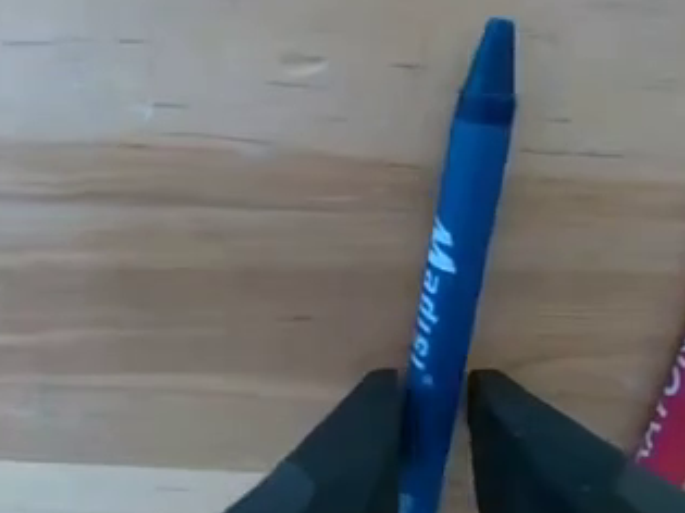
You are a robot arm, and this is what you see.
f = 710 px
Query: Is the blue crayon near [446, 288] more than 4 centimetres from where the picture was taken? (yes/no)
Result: yes
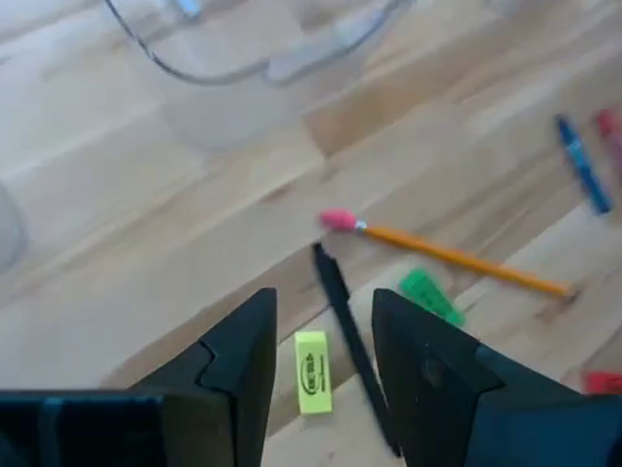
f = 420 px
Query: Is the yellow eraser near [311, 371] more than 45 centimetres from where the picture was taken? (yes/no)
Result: no
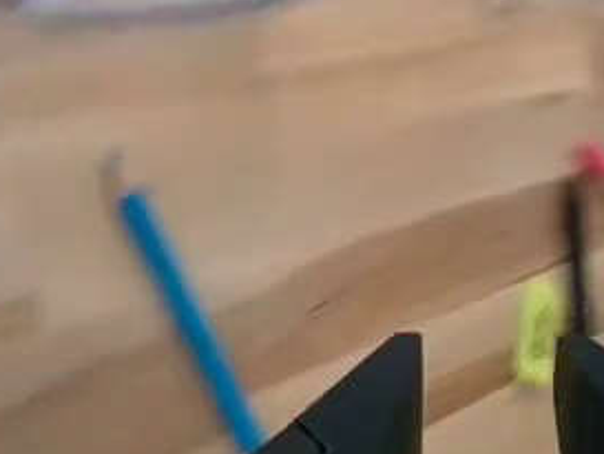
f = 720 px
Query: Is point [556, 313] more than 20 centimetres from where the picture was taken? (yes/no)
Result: yes
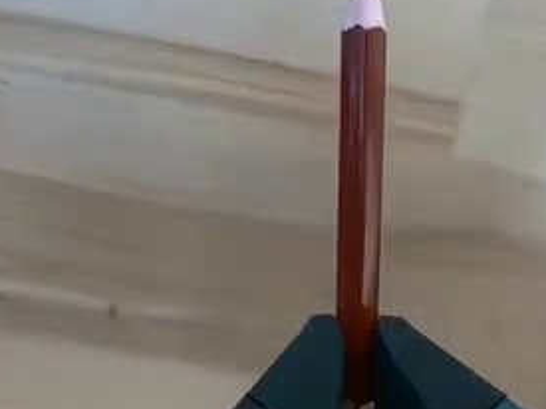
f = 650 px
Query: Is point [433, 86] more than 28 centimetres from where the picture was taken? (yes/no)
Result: no
